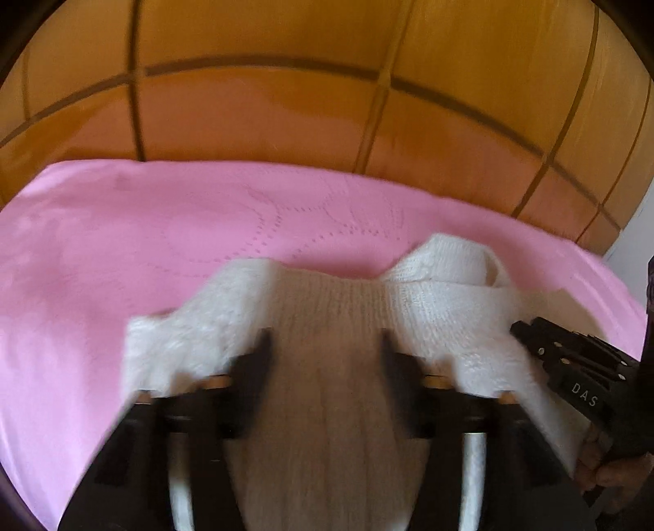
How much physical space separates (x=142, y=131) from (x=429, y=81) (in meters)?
0.44

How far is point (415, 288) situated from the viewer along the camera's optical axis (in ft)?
0.62

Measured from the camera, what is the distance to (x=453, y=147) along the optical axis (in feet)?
1.10

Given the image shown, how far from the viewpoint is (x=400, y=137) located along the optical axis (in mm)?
332

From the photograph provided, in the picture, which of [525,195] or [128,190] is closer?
[128,190]

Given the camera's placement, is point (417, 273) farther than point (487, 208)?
No

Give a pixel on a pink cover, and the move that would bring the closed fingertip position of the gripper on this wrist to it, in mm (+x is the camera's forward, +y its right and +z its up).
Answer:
(143, 244), offset (59, -168, 62)

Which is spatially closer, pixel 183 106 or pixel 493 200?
pixel 183 106

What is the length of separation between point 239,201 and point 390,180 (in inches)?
10.10

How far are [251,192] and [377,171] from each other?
0.698ft

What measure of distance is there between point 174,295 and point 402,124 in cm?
36.2

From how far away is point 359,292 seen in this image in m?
0.19

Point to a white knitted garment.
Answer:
(327, 310)

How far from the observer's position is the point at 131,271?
168mm

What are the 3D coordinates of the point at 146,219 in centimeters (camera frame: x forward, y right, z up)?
(21.2, -18.6, 5.7)

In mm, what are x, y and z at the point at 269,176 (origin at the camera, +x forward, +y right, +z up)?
(305, -70, 126)

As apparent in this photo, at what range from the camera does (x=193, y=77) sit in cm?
23.4

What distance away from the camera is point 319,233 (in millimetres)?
245

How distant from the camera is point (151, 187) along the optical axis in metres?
0.25
